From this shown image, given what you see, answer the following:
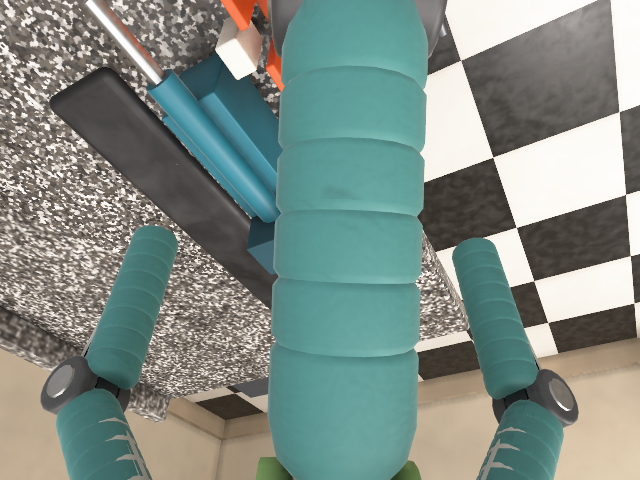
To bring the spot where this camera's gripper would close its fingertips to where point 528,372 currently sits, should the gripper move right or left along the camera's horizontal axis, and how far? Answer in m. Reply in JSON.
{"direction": "right", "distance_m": 0.051}

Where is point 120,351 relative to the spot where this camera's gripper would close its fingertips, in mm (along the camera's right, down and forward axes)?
(-49, 46, -14)

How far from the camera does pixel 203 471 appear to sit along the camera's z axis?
3.215 metres

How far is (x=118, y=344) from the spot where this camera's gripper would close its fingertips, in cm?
6.8

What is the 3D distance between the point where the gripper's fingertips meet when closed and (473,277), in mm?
54

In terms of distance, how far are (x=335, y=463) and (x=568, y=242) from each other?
86.11 inches

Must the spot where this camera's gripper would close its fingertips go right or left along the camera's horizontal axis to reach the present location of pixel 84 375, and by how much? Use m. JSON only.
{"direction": "left", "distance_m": 0.056}

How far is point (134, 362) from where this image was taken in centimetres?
11.8

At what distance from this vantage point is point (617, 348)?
8.318 ft

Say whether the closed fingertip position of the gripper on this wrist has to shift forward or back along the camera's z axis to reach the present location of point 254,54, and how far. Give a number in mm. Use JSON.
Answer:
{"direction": "forward", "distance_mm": 250}

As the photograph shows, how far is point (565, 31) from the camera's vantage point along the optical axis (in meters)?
1.314

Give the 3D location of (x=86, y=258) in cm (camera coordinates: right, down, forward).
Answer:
(-32.8, 2.6, 66.5)

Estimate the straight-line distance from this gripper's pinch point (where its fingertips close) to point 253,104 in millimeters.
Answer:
336

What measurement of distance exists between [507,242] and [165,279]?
79.06 inches

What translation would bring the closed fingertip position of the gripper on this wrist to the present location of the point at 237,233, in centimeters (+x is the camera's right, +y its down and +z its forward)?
(-10.6, 1.1, 47.6)

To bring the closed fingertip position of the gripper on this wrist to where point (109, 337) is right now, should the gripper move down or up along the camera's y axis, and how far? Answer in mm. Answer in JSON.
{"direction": "down", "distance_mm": 43}

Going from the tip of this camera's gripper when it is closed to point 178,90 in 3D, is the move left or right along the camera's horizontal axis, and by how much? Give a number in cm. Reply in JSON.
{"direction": "left", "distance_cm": 11.0}

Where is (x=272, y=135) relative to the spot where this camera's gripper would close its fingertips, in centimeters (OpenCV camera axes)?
(-4.7, -8.3, 33.0)

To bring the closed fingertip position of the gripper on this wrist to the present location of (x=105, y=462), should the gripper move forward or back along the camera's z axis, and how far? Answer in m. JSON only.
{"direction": "back", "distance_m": 0.036}

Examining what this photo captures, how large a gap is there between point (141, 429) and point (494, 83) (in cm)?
269.3
